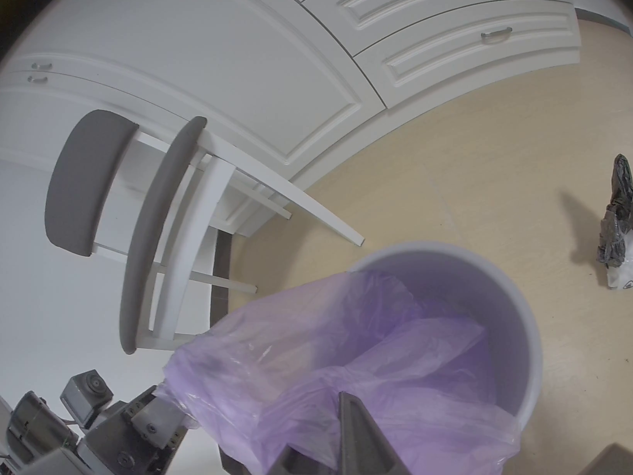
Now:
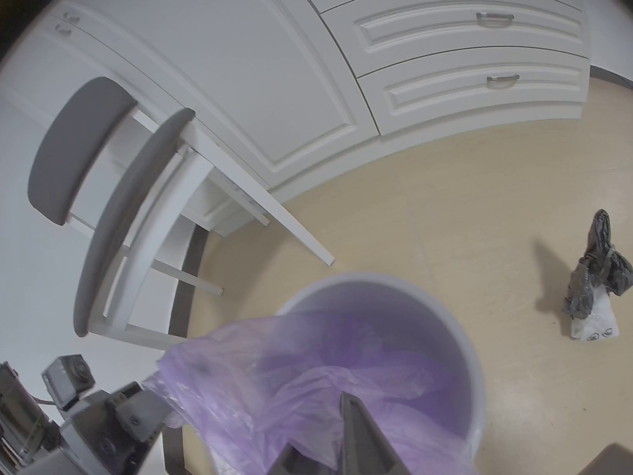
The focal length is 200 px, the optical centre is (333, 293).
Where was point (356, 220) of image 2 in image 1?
[378, 196]
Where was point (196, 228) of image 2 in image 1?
[219, 233]
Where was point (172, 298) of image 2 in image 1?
[208, 303]
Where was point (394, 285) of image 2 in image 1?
[438, 250]
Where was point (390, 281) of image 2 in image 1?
[434, 247]
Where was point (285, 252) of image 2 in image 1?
[312, 240]
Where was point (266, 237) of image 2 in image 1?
[290, 229]
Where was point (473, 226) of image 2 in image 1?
[497, 185]
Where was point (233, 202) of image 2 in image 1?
[252, 202]
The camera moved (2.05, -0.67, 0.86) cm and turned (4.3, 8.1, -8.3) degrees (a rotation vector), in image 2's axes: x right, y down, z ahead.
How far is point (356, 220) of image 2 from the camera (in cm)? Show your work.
Match in image 1: (378, 196)
Lens distortion: too large to triangulate
Estimated depth ≈ 52.7 cm
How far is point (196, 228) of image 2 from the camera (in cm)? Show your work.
Match in image 1: (219, 233)
Lens distortion: too large to triangulate
Estimated depth ≈ 94.1 cm
